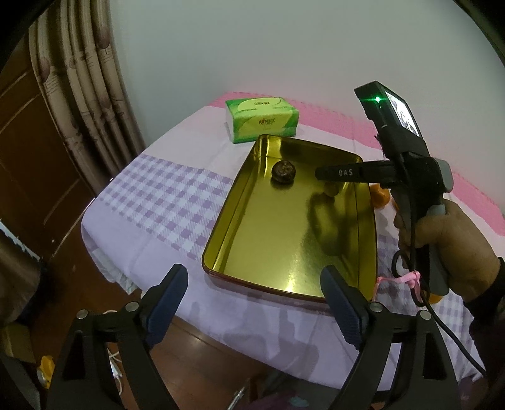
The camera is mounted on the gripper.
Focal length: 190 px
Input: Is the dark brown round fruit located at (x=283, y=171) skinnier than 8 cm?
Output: yes
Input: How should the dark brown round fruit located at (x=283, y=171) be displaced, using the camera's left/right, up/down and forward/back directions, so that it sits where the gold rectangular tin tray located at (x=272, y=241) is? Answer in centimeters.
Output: left by 2 cm, down by 10 cm, back by 5 cm
